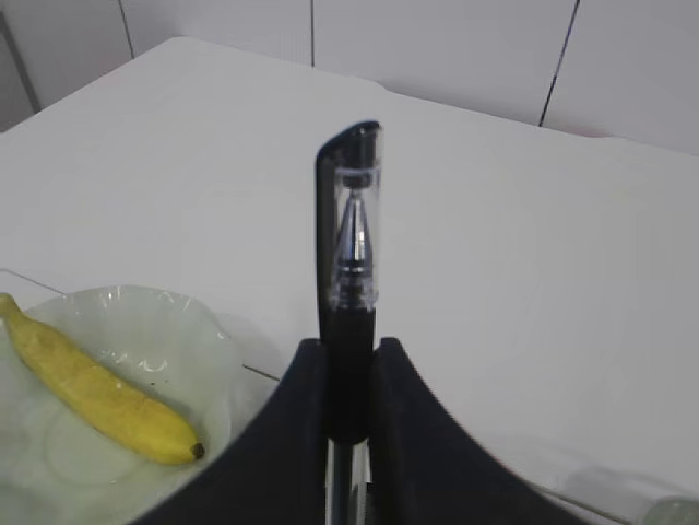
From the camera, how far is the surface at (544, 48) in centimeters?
About 79.3 cm.
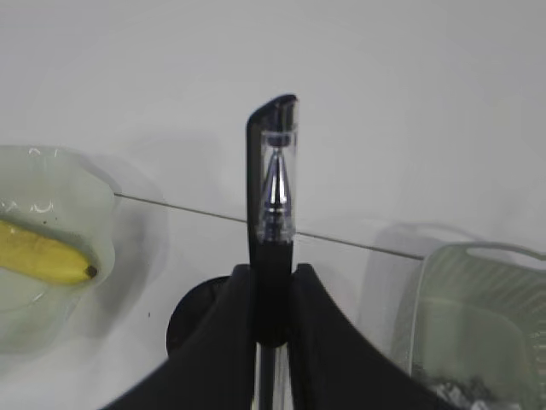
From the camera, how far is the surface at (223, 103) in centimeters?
About 53.9 cm.
